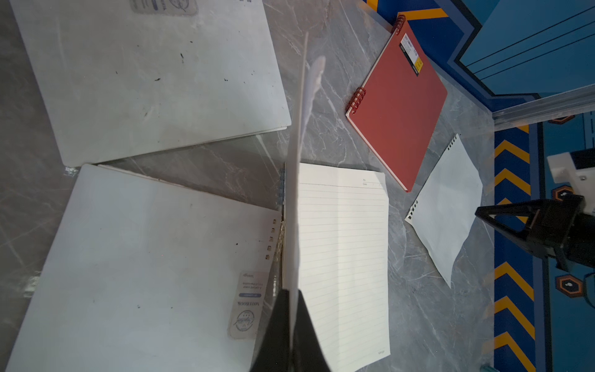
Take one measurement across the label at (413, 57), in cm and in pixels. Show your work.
Actual size ≈ 6.8 cm
Edge pixels: (402, 38), (420, 70)
Size in the image = √((420 - 402)² + (70 - 38)²) = 37 px
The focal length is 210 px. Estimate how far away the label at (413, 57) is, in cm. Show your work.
Distance from the camera = focal length · actual size / size in the image = 210 · 6.8 / 37 = 38.6 cm
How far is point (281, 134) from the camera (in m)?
0.265
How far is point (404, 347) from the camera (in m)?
0.348
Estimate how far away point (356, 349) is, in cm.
29.7
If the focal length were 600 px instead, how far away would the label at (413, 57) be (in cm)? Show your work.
Distance from the camera = focal length · actual size / size in the image = 600 · 6.8 / 37 = 110.3 cm
